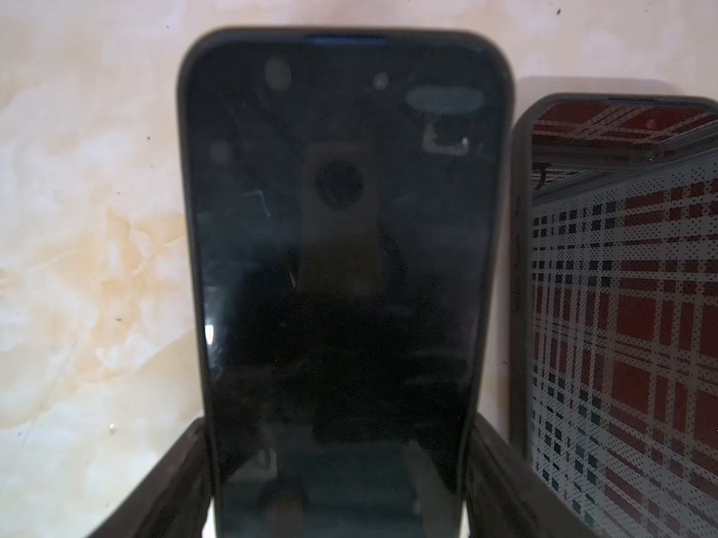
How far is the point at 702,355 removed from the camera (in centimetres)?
11.5

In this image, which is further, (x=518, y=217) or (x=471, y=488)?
(x=518, y=217)

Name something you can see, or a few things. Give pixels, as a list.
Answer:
- cased phone (334, 254)

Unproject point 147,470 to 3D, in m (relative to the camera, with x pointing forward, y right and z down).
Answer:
(0.106, -0.074, 0.065)

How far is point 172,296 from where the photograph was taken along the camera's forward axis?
0.356 feet

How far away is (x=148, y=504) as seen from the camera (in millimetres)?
62

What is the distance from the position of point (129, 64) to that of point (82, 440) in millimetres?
126

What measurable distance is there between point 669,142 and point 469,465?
0.397ft

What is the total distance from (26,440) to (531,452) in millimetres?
172

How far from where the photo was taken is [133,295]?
107mm

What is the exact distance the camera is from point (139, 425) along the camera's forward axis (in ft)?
0.349

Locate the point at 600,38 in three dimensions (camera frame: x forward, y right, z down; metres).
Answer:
(0.126, 0.092, -0.083)

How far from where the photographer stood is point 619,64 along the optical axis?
12.6cm

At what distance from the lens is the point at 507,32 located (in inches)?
4.82

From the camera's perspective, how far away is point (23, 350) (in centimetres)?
10.3

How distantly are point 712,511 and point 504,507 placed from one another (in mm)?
101

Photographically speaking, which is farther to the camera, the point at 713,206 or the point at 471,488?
the point at 713,206
